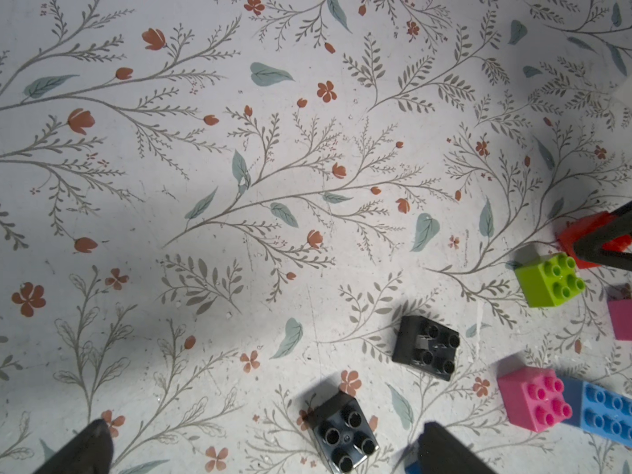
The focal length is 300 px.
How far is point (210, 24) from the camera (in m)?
0.218
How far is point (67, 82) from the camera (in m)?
0.189
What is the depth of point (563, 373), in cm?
23.9
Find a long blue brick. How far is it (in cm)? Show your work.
Pixel: (608, 415)
Endpoints: (598, 434), (613, 392)
Apparent size = sqrt((613 - 598)^2 + (434 - 392)^2) = 45 px
Actual size ≈ 3.1 cm
Distance from the camera = focal length * actual size / apparent size = 300 * 3.1 / 45 = 20.7 cm
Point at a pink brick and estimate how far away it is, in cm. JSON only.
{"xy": [530, 387], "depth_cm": 20.8}
